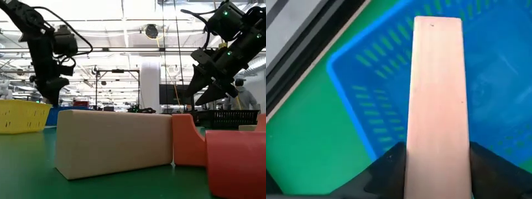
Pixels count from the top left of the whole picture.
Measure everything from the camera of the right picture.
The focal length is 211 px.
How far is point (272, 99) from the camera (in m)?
0.208
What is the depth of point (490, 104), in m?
0.162
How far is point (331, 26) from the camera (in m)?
0.189
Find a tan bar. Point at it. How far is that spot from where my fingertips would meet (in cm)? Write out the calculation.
Where the fingertips would meet: pixel (435, 155), depth ≈ 11.0 cm
Tan bar: pixel (437, 116), depth ≈ 9.5 cm
Forward = object depth - fingertip depth = 9.5 - 11.0 = -1.5 cm
Right of the fingertips ≈ -0.1 cm
Down from the fingertips ≈ -2.0 cm
Distance = sqrt(forward^2 + right^2 + down^2) = sqrt((-1.5)^2 + (-0.1)^2 + (-2.0)^2) = 2.5 cm
